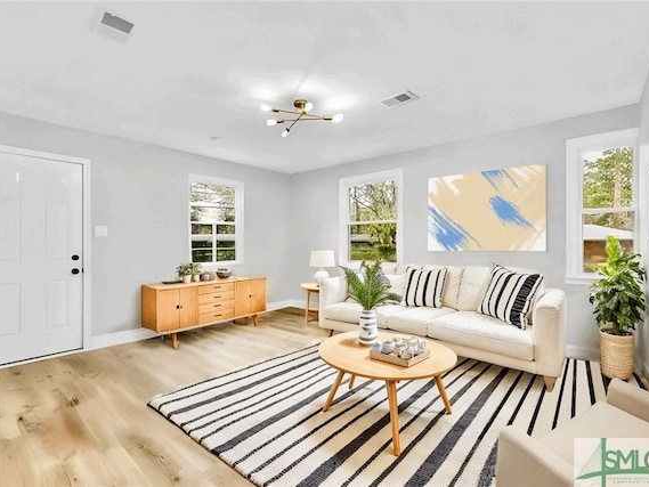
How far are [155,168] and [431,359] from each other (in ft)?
13.1

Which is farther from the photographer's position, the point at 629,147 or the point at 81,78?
the point at 629,147

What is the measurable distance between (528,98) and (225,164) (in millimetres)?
3973

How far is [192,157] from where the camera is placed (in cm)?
487

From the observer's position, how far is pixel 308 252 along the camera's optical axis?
6.07 m

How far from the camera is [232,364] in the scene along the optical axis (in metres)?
3.41

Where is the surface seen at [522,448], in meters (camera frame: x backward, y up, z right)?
(-1.17, -0.69, 0.66)

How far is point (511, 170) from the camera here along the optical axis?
3874mm

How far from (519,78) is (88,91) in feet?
11.4

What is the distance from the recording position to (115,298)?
4.11m

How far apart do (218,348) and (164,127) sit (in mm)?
2498

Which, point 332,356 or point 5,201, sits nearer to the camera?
point 332,356

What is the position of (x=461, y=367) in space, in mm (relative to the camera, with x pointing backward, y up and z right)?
(-3294, -1173, 1293)

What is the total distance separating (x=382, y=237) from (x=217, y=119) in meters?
2.81

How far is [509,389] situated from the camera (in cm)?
279

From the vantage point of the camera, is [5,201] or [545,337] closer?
[545,337]

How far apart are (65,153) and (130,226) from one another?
100cm

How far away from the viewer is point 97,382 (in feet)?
9.77

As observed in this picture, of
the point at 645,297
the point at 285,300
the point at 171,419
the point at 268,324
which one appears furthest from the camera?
the point at 285,300

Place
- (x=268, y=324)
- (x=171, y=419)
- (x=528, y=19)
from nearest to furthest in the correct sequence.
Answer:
(x=528, y=19) → (x=171, y=419) → (x=268, y=324)

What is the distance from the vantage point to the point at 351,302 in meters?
4.27

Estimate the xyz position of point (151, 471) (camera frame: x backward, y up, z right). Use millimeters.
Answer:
(-1828, -1189, -904)

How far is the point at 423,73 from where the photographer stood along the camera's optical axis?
2605mm
